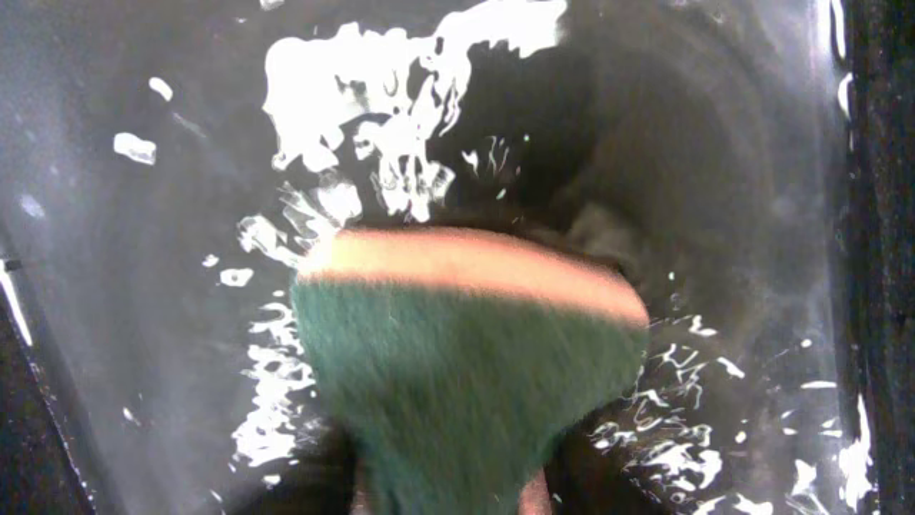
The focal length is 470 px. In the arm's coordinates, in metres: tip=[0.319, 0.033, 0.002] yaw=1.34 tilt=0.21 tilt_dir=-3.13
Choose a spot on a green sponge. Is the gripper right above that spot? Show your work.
Green sponge: pixel (472, 359)
Where the gripper would land: (452, 425)
Error right in the picture ≈ 0.004 m
Error up in the picture ≈ 0.022 m
Picture right, in the arm's axes = (cos(yaw), sin(yaw)) = (cos(1.34), sin(1.34)) = (0.229, 0.973)
Picture up, in the arm's axes = (-sin(yaw), cos(yaw)) = (-0.973, 0.229)
Move = error right × picture right + error up × picture up = 0.004 × (0.229, 0.973) + 0.022 × (-0.973, 0.229) = (-0.020, 0.009) m
New position = tip + move = (0.319, 0.033) + (-0.020, 0.009) = (0.299, 0.042) m
Distance to move = √((-0.020)² + 0.009²) = 0.022 m
Lined up (within 0.02 m)? 0.022 ≥ 0.02, so no
